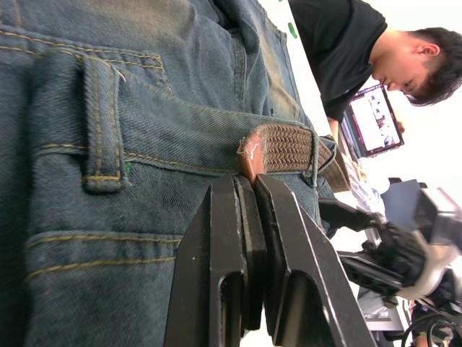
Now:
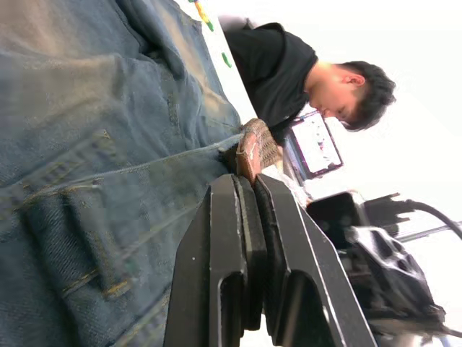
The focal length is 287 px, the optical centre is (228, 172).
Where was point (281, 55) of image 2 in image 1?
[346, 24]
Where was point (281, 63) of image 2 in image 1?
[346, 33]
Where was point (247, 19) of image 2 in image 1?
out of view
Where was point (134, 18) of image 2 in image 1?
out of view
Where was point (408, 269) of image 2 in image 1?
out of view
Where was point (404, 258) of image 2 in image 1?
out of view
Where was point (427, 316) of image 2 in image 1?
out of view
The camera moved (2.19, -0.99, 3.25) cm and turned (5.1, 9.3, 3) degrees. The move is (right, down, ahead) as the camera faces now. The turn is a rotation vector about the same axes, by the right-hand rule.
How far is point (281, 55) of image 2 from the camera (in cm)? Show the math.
Match in image 1: (346, 24)
Lens distortion: small
With the camera's turn undone = (346, 24) rotated by (-5.1, -9.3, -3) degrees = (285, 57)
Parallax in x = 285 − 281 = 4 px, too small to triangulate
Estimated depth ≈ 90.5 cm
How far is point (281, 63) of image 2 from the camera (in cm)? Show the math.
Match in image 1: (346, 33)
Lens distortion: small
With the camera's turn undone = (346, 33) rotated by (-5.1, -9.3, -3) degrees = (285, 65)
Parallax in x = 285 − 281 = 4 px, too small to triangulate
Estimated depth ≈ 90.6 cm
